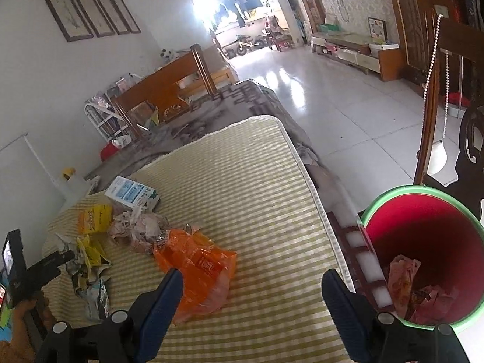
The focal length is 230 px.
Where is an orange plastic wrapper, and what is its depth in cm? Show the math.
Pixel: (207, 268)
Edge pixels: (188, 232), (212, 312)
Size in pixels = sqrt((212 - 188)^2 + (312 - 232)^2) = 84 px
True size ≈ 9.6 cm
Depth = focal length * true size / size in pixels = 230 * 9.6 / 84 = 26.3 cm
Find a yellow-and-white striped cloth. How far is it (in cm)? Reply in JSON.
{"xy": [269, 356], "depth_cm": 18.8}
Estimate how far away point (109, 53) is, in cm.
133.8
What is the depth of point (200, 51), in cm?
66.9
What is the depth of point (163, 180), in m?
0.465
